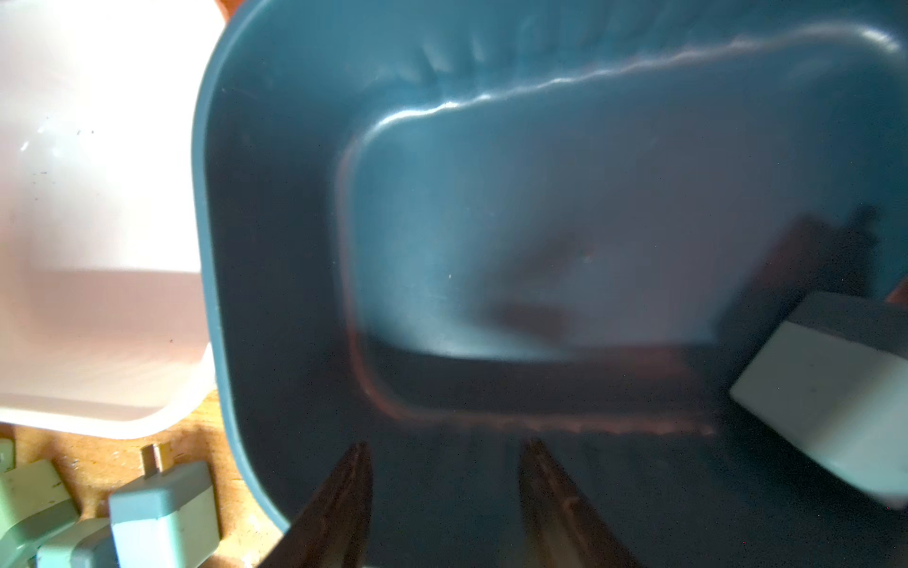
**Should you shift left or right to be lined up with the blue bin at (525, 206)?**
Right for the blue bin at (525, 206).

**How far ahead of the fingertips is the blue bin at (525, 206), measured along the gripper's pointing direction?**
Still 0.08 m.

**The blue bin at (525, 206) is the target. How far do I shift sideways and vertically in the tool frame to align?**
The gripper should go 0.03 m to the right and 0.05 m up.

